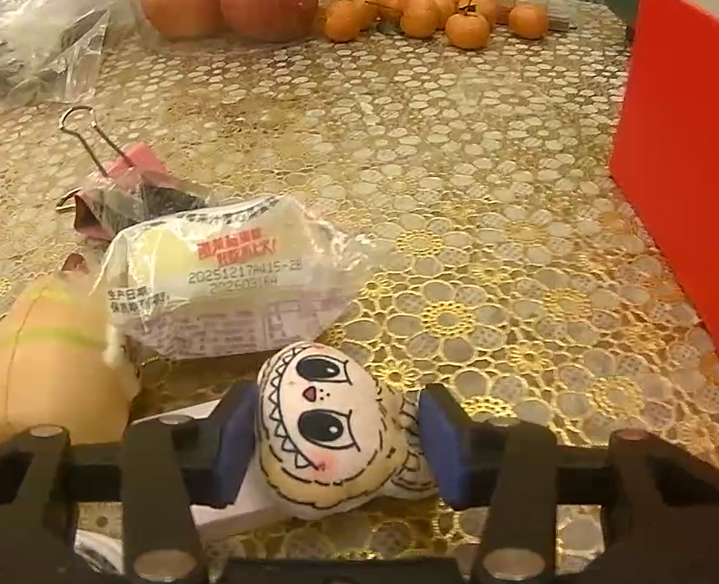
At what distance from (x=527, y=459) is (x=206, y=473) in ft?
0.165

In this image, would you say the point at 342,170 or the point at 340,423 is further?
the point at 342,170

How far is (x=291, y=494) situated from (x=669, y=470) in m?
0.077

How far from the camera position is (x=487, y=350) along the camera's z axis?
210 mm

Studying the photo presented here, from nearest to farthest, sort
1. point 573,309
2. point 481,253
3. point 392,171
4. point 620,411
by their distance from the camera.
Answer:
1. point 620,411
2. point 573,309
3. point 481,253
4. point 392,171

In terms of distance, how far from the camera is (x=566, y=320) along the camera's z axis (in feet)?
0.719

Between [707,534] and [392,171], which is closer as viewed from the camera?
[707,534]

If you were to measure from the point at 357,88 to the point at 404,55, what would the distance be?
76 mm

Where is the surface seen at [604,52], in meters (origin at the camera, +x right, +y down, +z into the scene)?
(0.212, -0.202, 0.447)

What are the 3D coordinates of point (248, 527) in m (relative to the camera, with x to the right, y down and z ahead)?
(-0.031, 0.067, 0.157)

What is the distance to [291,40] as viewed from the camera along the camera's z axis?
1.500 feet

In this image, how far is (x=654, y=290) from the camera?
0.755 feet

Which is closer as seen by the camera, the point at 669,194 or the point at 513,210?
the point at 669,194

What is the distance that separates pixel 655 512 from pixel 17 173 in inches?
14.42

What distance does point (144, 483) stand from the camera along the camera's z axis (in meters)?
0.073

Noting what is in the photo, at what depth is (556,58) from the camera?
430mm

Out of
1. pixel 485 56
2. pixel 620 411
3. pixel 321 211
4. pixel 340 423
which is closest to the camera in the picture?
pixel 340 423

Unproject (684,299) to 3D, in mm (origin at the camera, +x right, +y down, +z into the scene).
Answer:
(139, 5, 226)

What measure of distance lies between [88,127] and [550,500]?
0.375 m

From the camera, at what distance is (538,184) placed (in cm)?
29.0

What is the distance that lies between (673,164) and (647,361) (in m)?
0.091

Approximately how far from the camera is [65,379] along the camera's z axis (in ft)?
0.482

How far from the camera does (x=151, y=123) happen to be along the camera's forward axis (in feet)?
1.155
